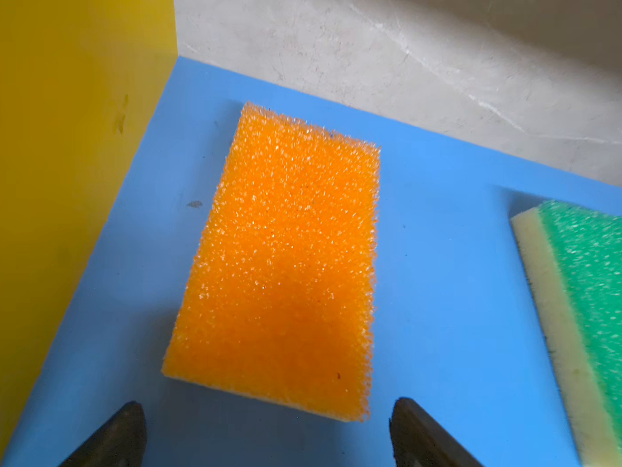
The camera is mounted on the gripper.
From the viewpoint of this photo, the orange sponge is 4.4 in away.
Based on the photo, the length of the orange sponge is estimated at 4.5 in.
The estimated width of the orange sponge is 2.7 in.
